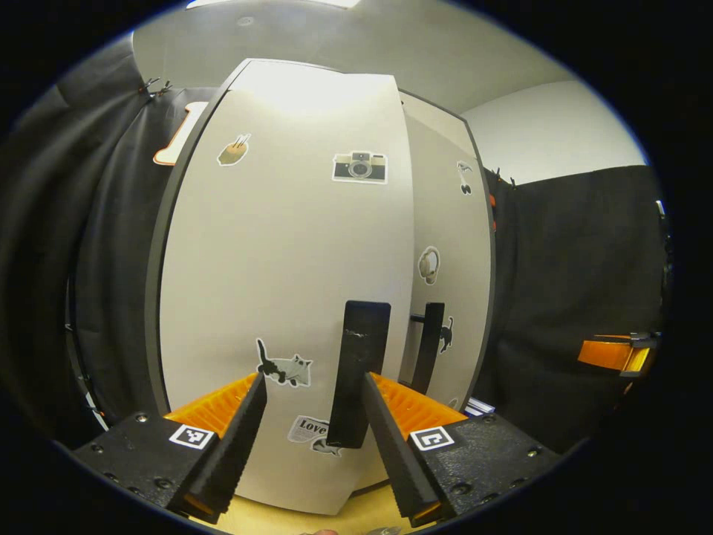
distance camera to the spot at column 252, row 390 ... 108 mm
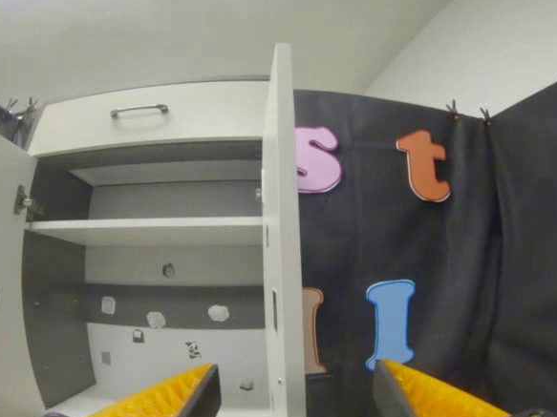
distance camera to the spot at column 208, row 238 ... 633 mm
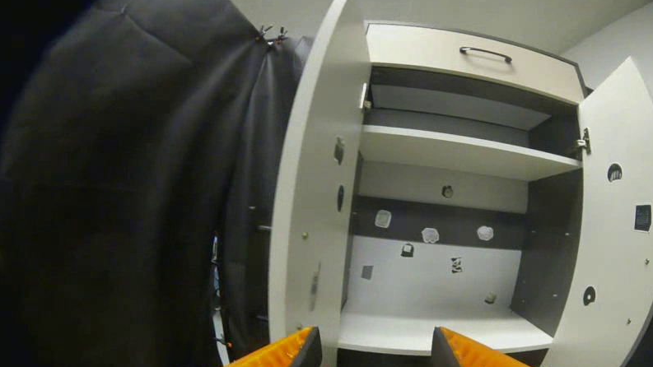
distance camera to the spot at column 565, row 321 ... 270 mm
